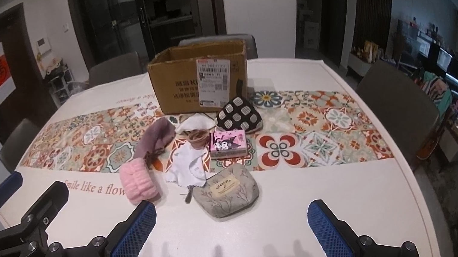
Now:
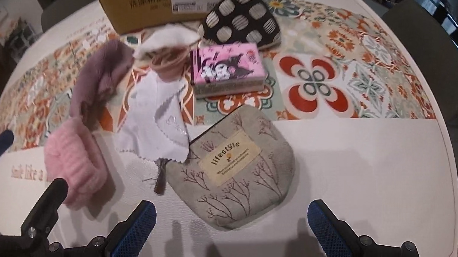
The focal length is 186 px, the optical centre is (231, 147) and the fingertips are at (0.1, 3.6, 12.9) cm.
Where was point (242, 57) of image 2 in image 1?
[235, 138]
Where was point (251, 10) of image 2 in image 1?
[242, 110]
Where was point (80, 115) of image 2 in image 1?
[144, 158]
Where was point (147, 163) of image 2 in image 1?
[182, 188]
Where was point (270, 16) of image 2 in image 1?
[254, 112]
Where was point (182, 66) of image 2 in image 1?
[205, 141]
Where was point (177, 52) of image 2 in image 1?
[202, 133]
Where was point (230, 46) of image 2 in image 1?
[230, 131]
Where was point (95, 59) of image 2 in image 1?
[153, 129]
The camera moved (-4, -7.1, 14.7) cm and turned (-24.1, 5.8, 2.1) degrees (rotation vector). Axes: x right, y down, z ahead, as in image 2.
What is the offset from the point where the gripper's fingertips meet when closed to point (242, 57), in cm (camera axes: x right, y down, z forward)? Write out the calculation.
In image 1: (235, 138)
Lens distortion: small
Without the rotation = (235, 138) rotated by (24.1, -5.8, -2.1) degrees = (213, 53)
Parallax in x = 213 − 242 = -29 px
Pixels from centre = 213 − 231 = -18 px
Depth = (focal length × move right − pixels from centre × move ahead) / parallax = (186 × (-4) − (-18) × 14.7) / (-29) = (-744 − (-264.6)) / (-29) = -479.4 / (-29) = 16.5 cm
Right of the camera ≈ 1.1 cm
Down from the camera ≈ -8.7 cm
Offset = (right, down, depth) − fingertips = (1.1, -8.7, 16.5) − (0.1, 3.6, 12.9) = (1.0, -12.3, 3.6) cm
Would closing now pinch that exact spot? no
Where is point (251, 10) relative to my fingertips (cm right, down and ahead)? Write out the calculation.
In image 1: (242, 110)
Lens distortion: too large to triangulate
Depth by eye ≈ 15.9 cm
Right of the camera ≈ 2.2 cm
Down from the camera ≈ -14.8 cm
Offset = (right, down, depth) − fingertips = (2.2, -14.8, 15.9) − (0.1, 3.6, 12.9) = (2.1, -18.4, 3.0) cm
Would closing now pinch that exact spot? no
